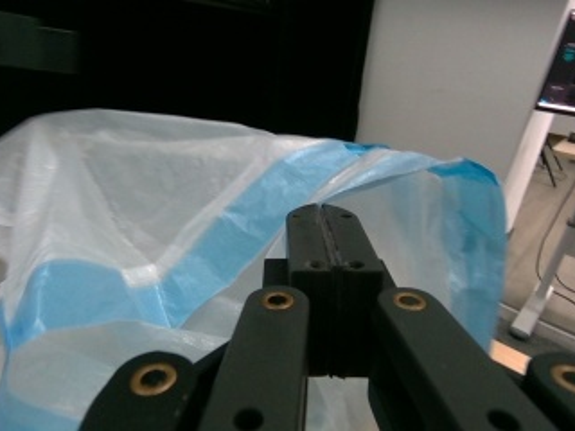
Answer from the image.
Query: Is the point at <511, 304> or is the point at <534, 236> the farther one from the camera? Reply in plain English.
Result: It's the point at <534, 236>.
Query: Looking at this photo, would you say the point at <405, 135> is nearer to the camera than the point at <557, 234>? (yes/no)
Result: yes
Query: More than 8 ft between the camera and the point at <570, 322>? (yes/no)
Result: no
Query: At what distance from the camera does the point at <478, 133> appear? Roughly is fine. Reply in plain English.
Result: Roughly 5 ft.
